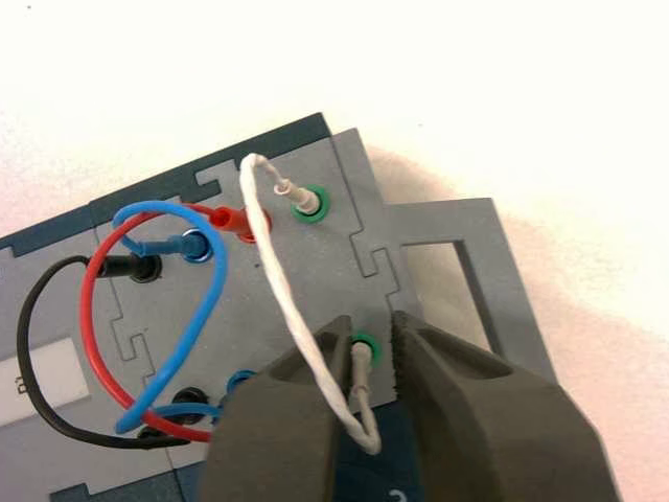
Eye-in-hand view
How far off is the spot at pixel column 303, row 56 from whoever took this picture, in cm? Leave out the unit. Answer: 25.8
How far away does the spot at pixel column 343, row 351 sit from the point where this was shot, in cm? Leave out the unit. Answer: 10.5
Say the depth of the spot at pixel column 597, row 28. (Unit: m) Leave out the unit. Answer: 0.236
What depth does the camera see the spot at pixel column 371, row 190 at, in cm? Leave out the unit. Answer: 16.6
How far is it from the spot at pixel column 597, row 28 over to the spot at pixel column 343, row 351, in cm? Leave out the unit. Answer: 24.2
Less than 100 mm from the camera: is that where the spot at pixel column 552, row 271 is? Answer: No.
